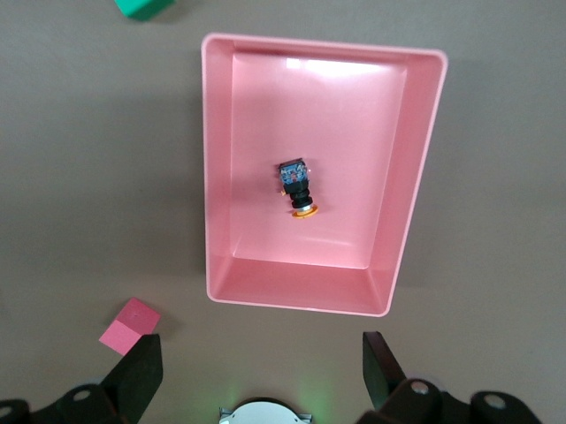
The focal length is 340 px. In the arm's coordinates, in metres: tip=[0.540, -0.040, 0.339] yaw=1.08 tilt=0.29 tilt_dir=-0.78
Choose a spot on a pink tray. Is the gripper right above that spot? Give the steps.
Pink tray: at (348, 108)
Spot straight below the gripper: (293, 169)
Error right in the picture ≈ 0.069 m
Error up in the picture ≈ 0.074 m
Picture right, in the arm's axes = (cos(yaw), sin(yaw)) = (cos(1.08), sin(1.08)) = (0.471, 0.882)
Picture up, in the arm's axes = (-sin(yaw), cos(yaw)) = (-0.882, 0.471)
Move = error right × picture right + error up × picture up = 0.069 × (0.471, 0.882) + 0.074 × (-0.882, 0.471) = (-0.033, 0.096) m
Target = tip + move = (0.540, -0.040) + (-0.033, 0.096) = (0.507, 0.056) m
Distance to move = √((-0.033)² + 0.096²) = 0.102 m
Lined up (within 0.02 m)? 0.102 ≥ 0.02, so no
